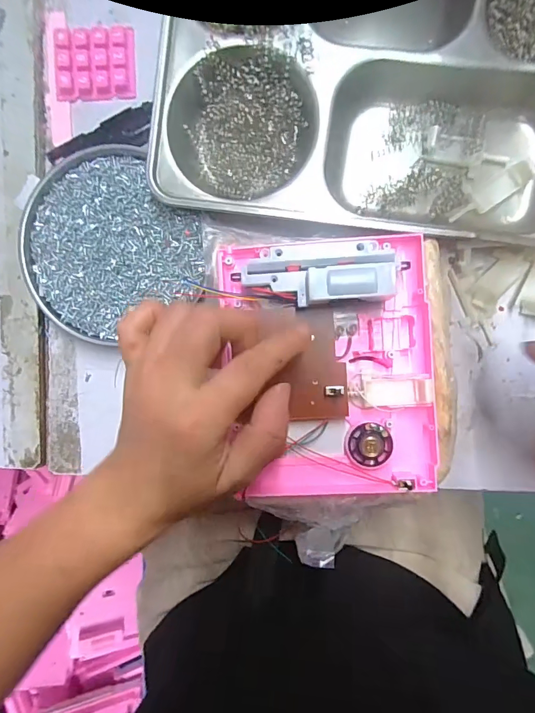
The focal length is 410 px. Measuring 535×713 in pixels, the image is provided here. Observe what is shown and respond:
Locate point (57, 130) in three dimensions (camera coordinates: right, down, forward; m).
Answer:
(-0.157, -0.169, 0.309)

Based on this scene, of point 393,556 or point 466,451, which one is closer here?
point 466,451

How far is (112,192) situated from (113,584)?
22.79 inches

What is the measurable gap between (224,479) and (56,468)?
0.185 m

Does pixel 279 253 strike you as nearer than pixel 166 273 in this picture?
Yes

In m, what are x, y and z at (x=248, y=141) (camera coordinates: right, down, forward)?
(-0.013, -0.147, 0.283)

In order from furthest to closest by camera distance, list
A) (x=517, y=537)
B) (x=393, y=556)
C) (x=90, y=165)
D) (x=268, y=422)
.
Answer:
1. (x=517, y=537)
2. (x=393, y=556)
3. (x=90, y=165)
4. (x=268, y=422)

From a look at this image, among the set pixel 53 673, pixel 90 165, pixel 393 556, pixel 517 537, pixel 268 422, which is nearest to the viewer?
pixel 268 422

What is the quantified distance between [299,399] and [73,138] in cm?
25.5

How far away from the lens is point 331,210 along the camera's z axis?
27.6 centimetres

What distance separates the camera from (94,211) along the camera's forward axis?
30.1 cm

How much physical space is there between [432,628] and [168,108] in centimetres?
43.4

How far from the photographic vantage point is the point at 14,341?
31.6cm

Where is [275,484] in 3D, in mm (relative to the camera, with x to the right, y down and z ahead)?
(5, 86, 278)

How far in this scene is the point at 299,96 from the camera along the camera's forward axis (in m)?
0.271

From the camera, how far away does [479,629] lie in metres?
0.337

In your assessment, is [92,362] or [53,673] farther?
[53,673]

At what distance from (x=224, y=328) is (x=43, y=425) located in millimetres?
203

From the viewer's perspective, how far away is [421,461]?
0.882 ft

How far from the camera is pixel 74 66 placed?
300 millimetres

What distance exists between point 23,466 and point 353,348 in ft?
0.864

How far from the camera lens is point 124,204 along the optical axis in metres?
0.299

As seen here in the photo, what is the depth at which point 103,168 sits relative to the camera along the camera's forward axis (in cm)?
29.3
